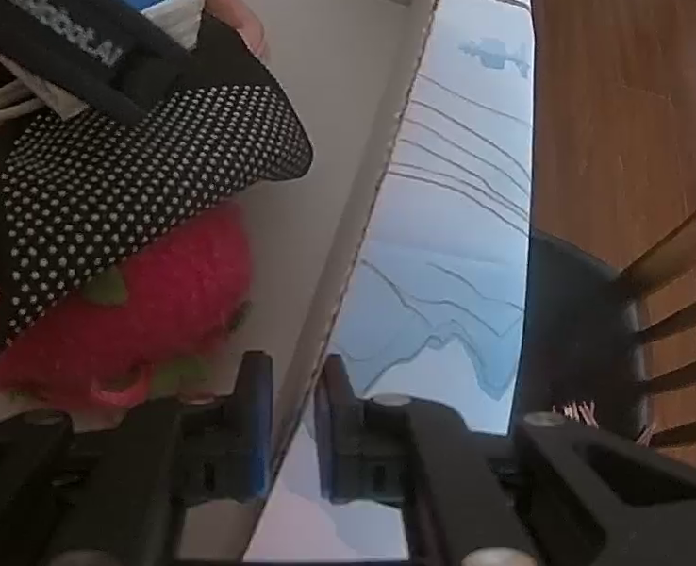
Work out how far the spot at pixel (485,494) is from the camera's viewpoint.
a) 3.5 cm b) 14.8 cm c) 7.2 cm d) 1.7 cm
c)

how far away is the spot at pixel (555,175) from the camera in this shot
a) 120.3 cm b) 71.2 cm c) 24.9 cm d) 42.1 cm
a)

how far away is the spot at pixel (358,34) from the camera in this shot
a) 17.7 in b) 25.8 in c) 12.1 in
c)

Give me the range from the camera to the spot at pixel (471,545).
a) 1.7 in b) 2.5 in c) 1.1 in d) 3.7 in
b)

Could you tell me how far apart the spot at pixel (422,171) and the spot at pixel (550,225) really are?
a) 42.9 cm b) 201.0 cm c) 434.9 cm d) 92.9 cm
d)

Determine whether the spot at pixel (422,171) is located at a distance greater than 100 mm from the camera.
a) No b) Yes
b)

